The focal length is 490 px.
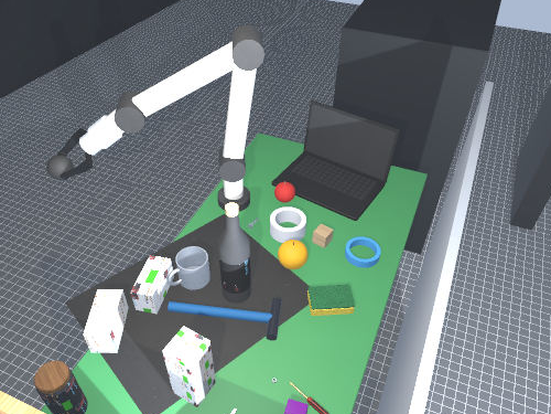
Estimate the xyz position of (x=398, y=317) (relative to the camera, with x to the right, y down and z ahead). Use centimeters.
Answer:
(57.0, 51.3, 227.4)

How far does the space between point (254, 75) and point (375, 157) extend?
0.532 m

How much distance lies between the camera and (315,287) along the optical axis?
1.257 m

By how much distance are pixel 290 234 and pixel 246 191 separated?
0.232 meters

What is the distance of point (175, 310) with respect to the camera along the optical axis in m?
1.214

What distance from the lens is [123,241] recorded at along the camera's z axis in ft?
8.537

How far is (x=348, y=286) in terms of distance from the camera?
1.262 m

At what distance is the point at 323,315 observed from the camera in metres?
1.229

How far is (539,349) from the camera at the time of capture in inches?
85.27

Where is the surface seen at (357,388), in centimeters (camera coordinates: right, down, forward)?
(18.4, 40.6, 108.8)

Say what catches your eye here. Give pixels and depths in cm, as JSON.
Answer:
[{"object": "box", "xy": [190, 365], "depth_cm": 92.9}, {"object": "block", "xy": [322, 235], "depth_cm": 138.5}]

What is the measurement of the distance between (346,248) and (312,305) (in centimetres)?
22.9

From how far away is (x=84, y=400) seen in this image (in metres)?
1.013

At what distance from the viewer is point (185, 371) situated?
0.950 meters

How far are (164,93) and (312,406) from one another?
834 millimetres
